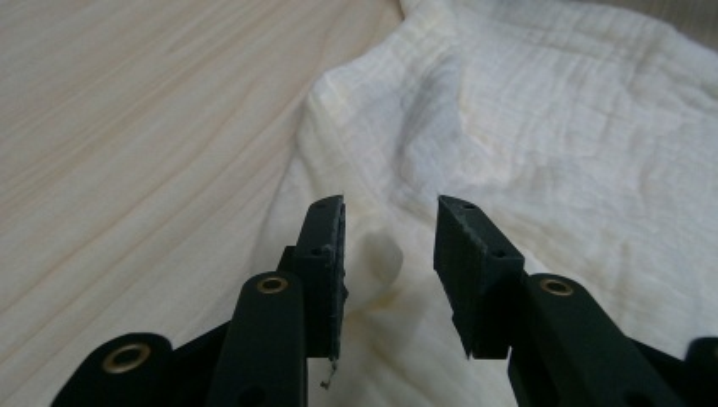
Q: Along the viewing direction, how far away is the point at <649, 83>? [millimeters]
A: about 190 millimeters
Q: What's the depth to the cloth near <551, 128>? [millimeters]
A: about 173 millimeters
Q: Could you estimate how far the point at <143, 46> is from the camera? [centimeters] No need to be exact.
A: about 18 centimeters
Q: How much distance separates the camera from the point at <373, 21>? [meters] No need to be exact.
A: about 0.20 meters
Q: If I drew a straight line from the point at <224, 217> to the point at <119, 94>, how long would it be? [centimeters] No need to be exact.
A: about 9 centimeters
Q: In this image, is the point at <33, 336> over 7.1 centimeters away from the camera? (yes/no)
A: yes
